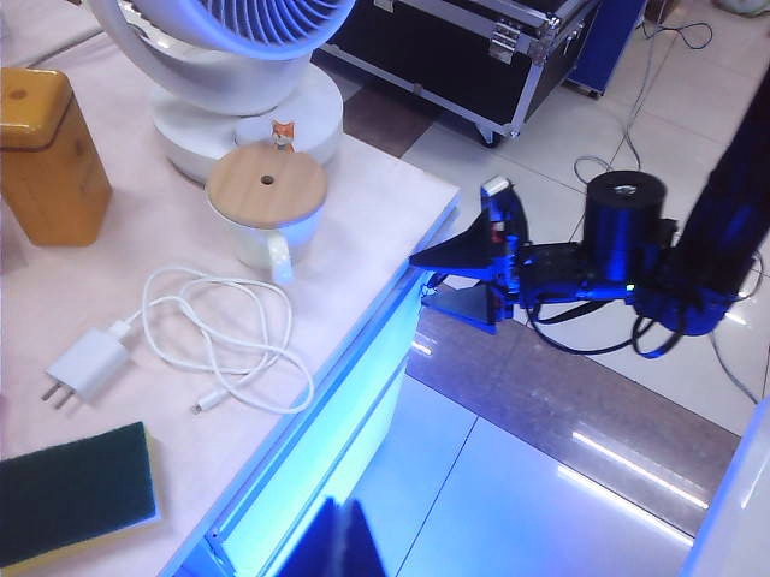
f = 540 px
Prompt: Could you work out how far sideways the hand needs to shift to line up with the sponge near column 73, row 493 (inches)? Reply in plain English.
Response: The off-center distance of the sponge near column 73, row 493 from the gripper centerline is 8.1 in left.

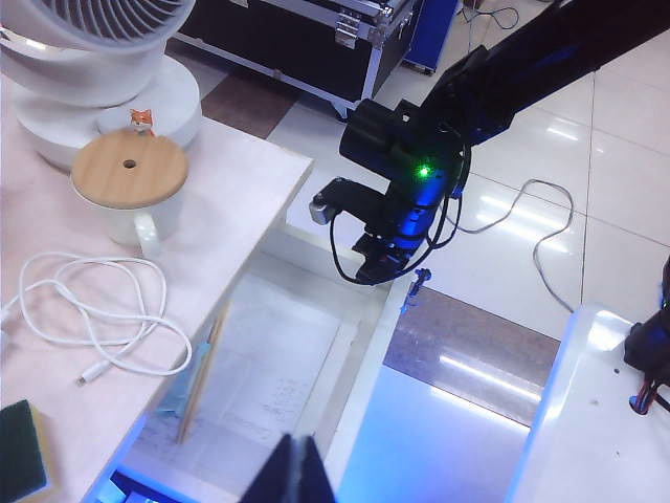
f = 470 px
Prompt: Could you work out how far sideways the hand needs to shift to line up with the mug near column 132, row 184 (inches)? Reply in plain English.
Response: The off-center distance of the mug near column 132, row 184 from the gripper centerline is 7.6 in left.

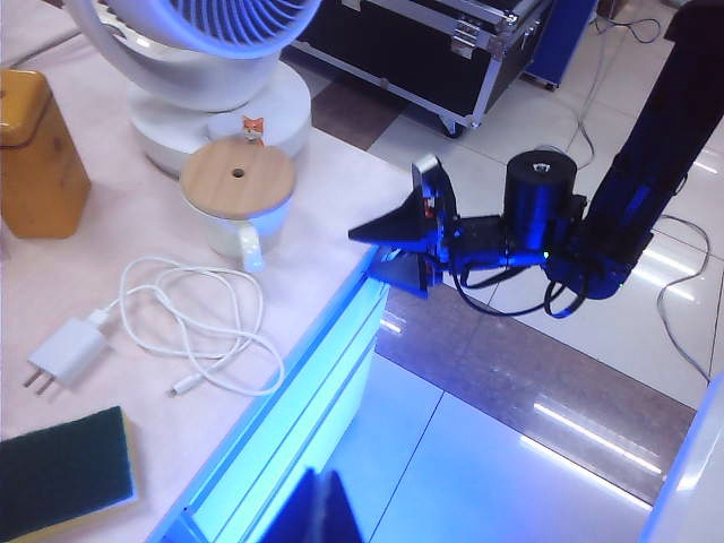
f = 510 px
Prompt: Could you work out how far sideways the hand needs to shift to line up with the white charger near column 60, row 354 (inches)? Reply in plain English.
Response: The off-center distance of the white charger near column 60, row 354 from the gripper centerline is 9.6 in left.

